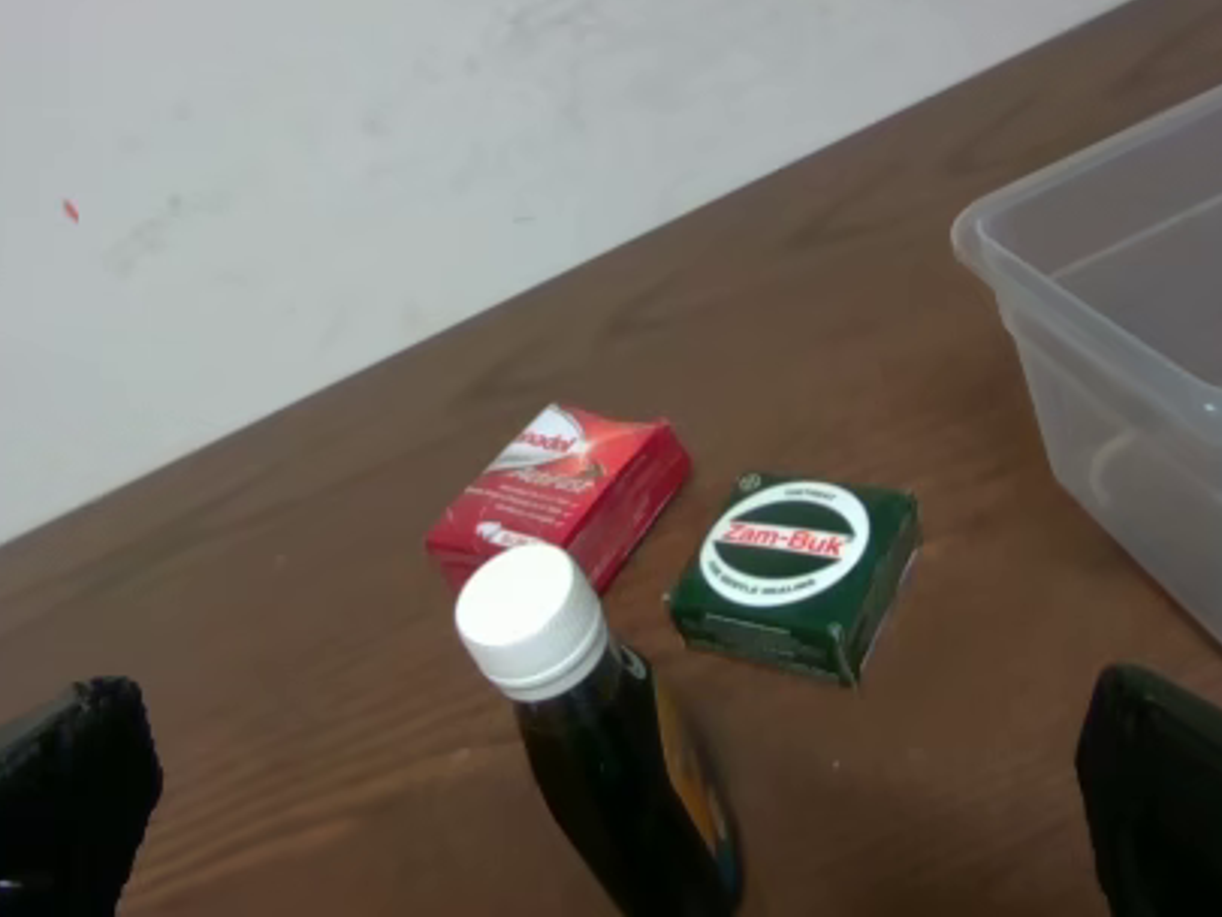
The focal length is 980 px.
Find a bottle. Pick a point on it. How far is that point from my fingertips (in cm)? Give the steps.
Where the fingertips would meet: pixel (581, 722), depth: about 9.5 cm
Bottle: pixel (623, 770), depth: about 22.0 cm
Ahead = object depth - fingertip depth = 22.0 - 9.5 = 12.5 cm
Right of the fingertips: about 0.8 cm
Down from the fingertips: about 5.5 cm
Distance = sqrt(ahead^2 + right^2 + down^2) = sqrt(12.5^2 + 0.8^2 + 5.5^2) = 13.7 cm
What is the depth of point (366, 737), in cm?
36.7
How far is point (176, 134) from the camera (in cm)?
57.3
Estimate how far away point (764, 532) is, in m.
0.33
